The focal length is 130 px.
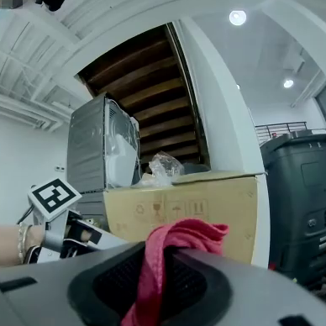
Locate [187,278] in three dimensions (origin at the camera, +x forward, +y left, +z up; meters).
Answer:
(0.062, -0.018, -0.075)

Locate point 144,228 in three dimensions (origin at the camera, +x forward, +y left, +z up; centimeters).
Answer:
(37.0, 5.7, -20.8)

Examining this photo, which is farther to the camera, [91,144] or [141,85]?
[141,85]

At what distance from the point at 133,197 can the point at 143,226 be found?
0.10 metres

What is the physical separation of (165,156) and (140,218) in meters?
0.29

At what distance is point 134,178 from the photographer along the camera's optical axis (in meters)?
1.08

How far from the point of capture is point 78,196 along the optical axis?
0.551 ft

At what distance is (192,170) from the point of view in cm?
126.7

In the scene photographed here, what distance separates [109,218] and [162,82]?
173.7 centimetres

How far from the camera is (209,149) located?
2.17 m

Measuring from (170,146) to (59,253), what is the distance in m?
2.16

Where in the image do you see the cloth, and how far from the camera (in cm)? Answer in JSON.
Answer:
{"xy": [182, 232], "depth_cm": 10.0}

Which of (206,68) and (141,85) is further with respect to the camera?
(141,85)

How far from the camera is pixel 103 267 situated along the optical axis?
0.05 m

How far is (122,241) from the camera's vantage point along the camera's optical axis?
0.545ft

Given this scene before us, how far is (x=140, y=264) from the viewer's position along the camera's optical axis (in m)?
0.08

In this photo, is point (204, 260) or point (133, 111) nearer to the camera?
point (204, 260)

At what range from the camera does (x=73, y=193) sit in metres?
0.17
